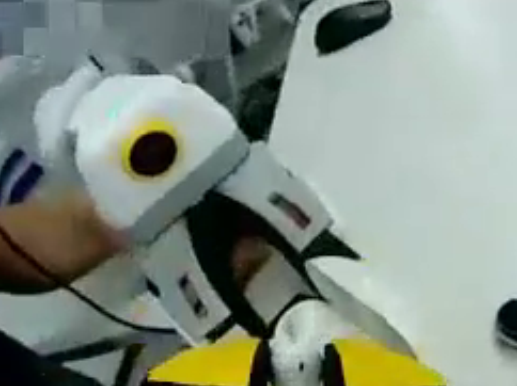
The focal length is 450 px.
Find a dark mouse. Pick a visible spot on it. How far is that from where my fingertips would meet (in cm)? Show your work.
Where the fingertips would meet: pixel (339, 312), depth ≈ 12.8 cm
Dark mouse: pixel (349, 24), depth ≈ 48.4 cm
Forward = object depth - fingertip depth = 48.4 - 12.8 = 35.6 cm
Right of the fingertips ≈ 4.1 cm
Down from the fingertips ≈ -16.9 cm
Straight-line distance = √(forward² + right² + down²) = √(35.6² + 4.1² + (-16.9)²) = 39.6 cm
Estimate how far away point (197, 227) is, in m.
0.215
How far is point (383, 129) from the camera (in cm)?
31.5
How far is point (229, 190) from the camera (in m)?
0.217
